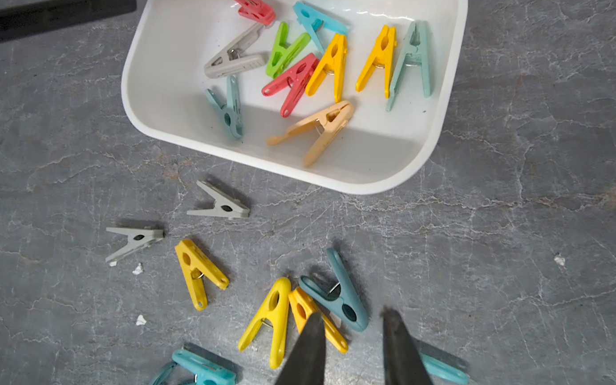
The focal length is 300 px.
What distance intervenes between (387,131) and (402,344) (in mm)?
179

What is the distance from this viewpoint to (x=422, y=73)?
22.0 centimetres

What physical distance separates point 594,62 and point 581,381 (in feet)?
0.665

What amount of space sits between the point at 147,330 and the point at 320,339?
0.251 metres

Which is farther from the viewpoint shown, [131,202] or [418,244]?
[131,202]

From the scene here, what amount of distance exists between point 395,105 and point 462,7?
0.083m

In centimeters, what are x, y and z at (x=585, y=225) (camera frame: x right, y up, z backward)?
(18.8, -2.2, -18.4)

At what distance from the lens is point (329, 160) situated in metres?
0.248

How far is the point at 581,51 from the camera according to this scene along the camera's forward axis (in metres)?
0.191

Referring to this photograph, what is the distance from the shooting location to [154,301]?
0.979 feet

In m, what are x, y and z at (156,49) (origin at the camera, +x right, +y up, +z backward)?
(-0.123, 0.111, -0.258)

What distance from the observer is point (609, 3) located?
0.610ft

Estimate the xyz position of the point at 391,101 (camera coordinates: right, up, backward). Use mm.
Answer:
(68, 68, -230)

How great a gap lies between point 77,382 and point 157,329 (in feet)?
0.300

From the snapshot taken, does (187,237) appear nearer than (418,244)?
No

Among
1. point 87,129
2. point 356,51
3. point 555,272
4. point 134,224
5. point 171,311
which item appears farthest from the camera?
point 87,129

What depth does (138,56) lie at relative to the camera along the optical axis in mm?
250

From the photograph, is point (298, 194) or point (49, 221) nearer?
point (298, 194)

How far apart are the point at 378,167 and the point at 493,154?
0.086m

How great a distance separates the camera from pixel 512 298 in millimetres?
196

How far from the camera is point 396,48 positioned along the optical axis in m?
0.236

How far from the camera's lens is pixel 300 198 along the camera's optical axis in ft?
0.849

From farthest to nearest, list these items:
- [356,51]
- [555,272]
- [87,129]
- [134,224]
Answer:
[87,129]
[134,224]
[356,51]
[555,272]
